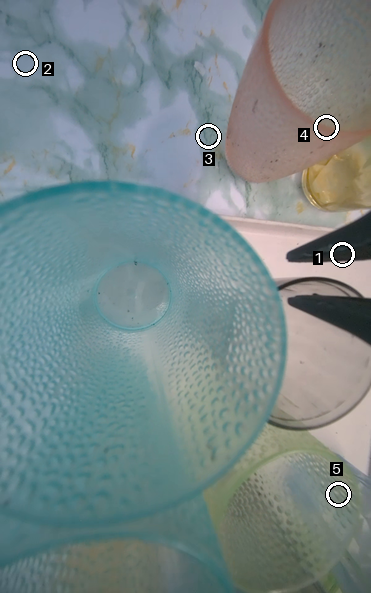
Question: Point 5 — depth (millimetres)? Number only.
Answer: 109

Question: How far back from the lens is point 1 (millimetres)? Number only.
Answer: 71

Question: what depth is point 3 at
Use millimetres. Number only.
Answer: 166

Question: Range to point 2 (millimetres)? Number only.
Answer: 145

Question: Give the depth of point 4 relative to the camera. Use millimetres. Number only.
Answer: 95

